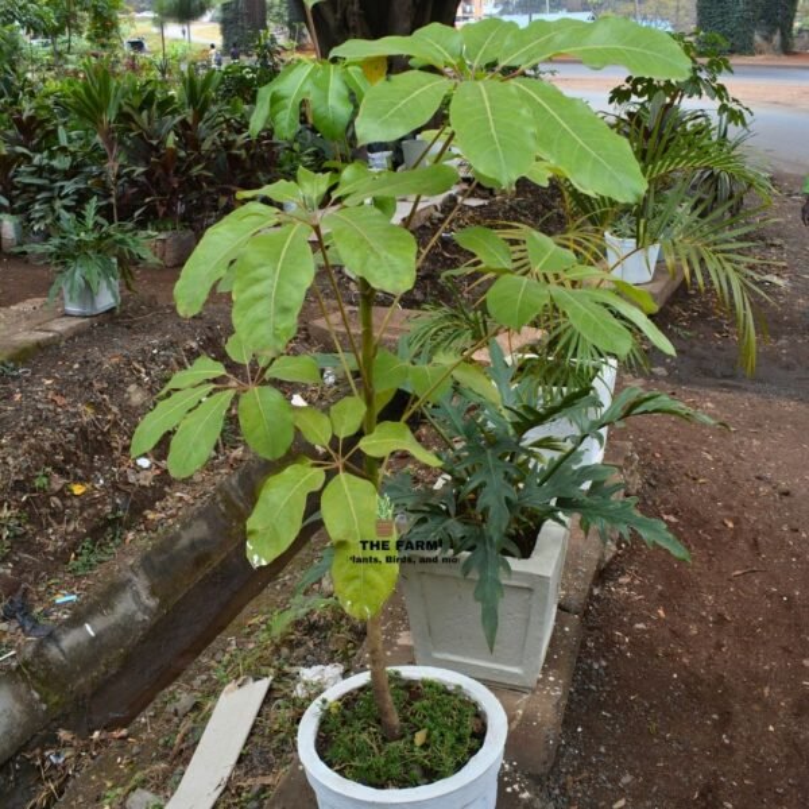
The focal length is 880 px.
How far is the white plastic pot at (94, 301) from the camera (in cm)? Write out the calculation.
Endpoints: (63, 304), (120, 295)
Real size: about 28.6 cm
Size in pixels = sqrt((120 - 63)^2 + (304 - 295)^2) = 58 px
Depth = focal length * real size / size in pixels = 880 * 28.6 / 58 = 433.9 cm
